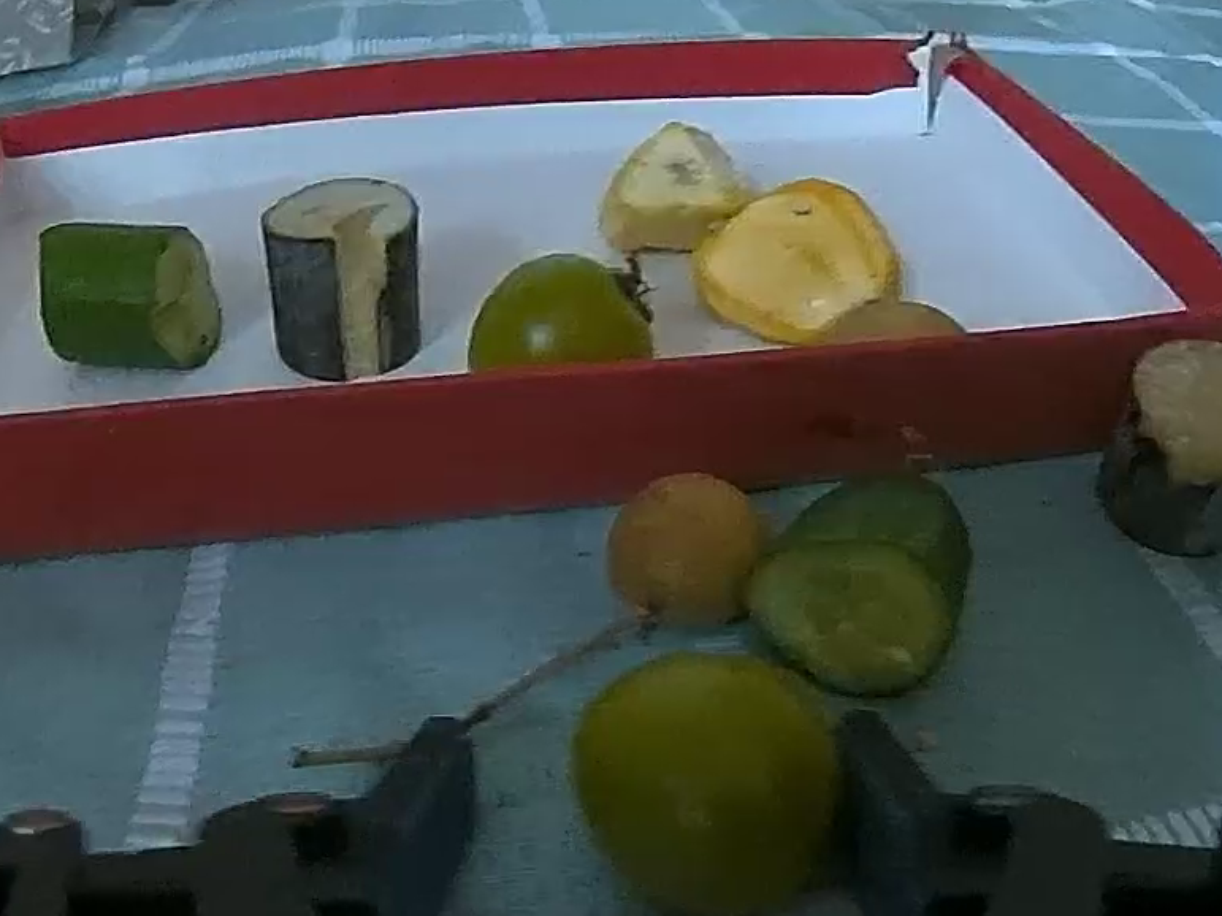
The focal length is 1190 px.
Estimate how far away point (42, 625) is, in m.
0.20
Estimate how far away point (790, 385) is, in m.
0.22
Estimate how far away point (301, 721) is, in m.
0.18
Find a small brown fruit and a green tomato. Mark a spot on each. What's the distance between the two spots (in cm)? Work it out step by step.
Small brown fruit: at (683, 541), depth ≈ 19.0 cm
Green tomato: at (552, 312), depth ≈ 23.1 cm
Offset across the image ≈ 4.9 cm
Depth offset = 23.1 - 19.0 = 4.1 cm
Total distance = √(offset across the image² + depth offset²) = √(4.9² + 4.1²) = 6.4 cm
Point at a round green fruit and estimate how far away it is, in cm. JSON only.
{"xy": [702, 755], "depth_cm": 13.3}
